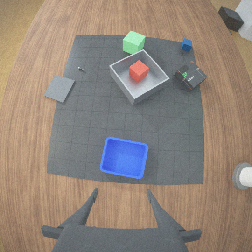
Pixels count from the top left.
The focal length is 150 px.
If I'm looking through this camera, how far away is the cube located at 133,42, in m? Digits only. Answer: 0.412
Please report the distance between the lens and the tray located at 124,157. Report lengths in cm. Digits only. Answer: 38.5
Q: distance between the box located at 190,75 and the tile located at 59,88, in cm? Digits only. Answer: 40.0
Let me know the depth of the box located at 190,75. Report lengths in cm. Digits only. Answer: 41.0
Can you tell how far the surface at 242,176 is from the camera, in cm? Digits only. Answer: 35.0
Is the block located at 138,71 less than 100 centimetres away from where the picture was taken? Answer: yes
